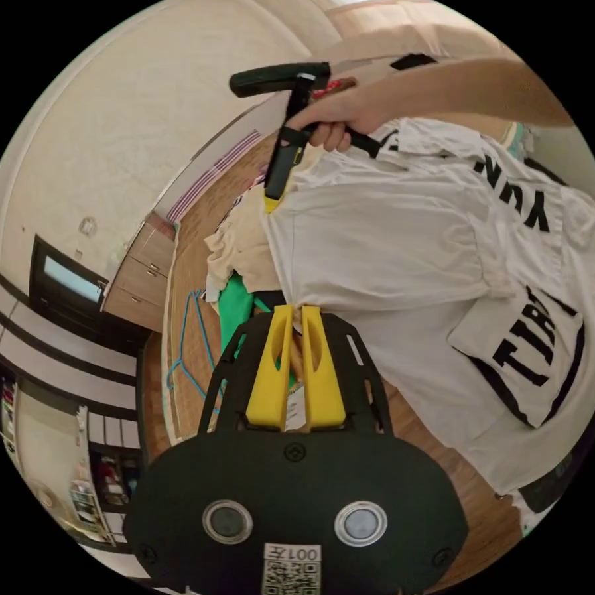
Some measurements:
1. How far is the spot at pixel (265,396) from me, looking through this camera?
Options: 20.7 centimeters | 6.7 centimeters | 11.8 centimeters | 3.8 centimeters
6.7 centimeters
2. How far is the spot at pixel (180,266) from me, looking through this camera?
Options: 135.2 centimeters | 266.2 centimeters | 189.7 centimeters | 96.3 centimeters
96.3 centimeters
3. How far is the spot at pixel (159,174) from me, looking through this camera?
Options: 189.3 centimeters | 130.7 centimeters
130.7 centimeters
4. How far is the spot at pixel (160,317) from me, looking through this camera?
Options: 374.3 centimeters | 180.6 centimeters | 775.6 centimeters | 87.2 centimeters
180.6 centimeters
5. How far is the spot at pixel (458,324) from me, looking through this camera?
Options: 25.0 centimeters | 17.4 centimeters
17.4 centimeters
